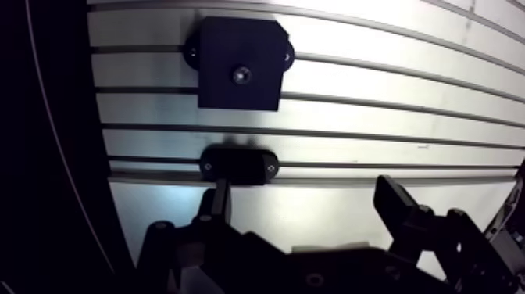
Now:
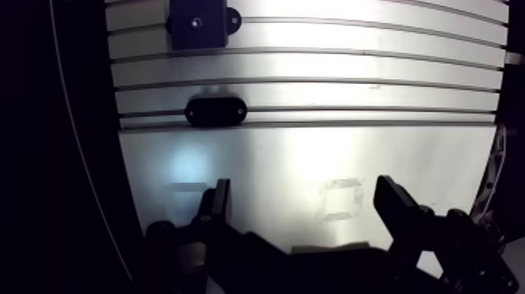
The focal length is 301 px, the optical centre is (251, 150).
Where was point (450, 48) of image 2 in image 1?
[504, 108]
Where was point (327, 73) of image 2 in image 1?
[380, 130]
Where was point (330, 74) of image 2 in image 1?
[383, 131]
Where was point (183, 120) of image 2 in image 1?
[195, 170]
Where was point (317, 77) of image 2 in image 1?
[367, 133]
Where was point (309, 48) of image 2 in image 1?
[367, 99]
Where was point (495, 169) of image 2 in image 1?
[503, 217]
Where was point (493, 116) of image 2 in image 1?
[515, 170]
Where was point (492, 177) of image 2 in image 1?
[498, 224]
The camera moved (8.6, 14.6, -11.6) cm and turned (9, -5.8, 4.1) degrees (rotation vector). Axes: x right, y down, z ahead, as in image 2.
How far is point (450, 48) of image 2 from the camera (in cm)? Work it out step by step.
Same point in image 1: (504, 108)
Lens distortion: too large to triangulate
Estimated depth ≈ 45.3 cm
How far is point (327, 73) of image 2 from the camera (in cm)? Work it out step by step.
Same point in image 1: (380, 130)
Lens distortion: too large to triangulate
Estimated depth ≈ 47.9 cm
